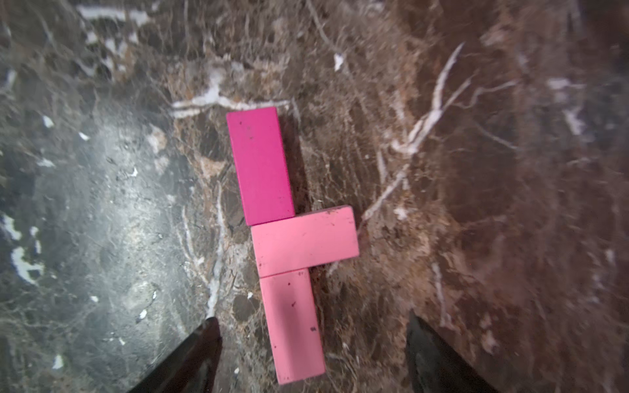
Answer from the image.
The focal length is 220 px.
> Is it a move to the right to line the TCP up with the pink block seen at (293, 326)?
No
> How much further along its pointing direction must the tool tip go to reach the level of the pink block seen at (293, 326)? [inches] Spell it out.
One inch
